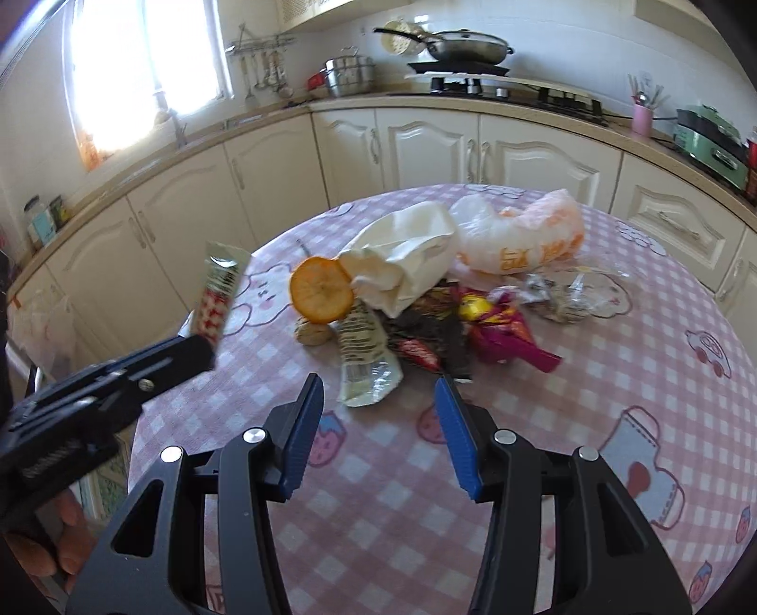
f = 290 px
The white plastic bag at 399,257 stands 0.06 m high.
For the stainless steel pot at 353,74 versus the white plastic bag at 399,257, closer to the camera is the white plastic bag.
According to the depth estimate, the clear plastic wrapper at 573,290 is 0.17 m from the camera.
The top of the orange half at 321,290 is 0.04 m above the table.
